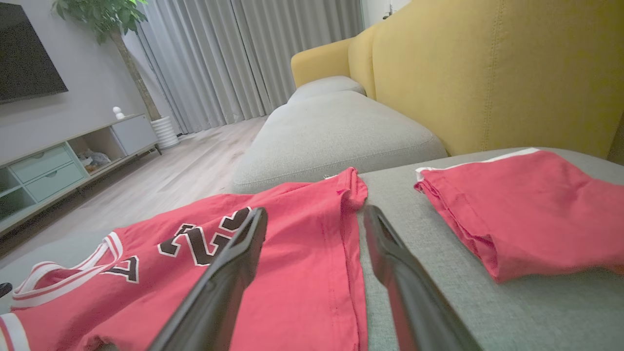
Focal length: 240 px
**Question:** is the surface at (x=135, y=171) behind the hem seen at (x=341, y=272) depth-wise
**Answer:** Yes.

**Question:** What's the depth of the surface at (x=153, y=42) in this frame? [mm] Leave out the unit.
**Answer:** 3171

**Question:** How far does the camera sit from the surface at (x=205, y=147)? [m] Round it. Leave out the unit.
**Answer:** 2.59

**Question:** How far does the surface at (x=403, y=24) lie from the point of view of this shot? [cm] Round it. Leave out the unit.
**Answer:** 81

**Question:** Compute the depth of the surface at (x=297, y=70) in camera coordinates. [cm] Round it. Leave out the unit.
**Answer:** 263

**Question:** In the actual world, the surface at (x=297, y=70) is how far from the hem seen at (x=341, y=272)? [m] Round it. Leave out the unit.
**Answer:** 2.83

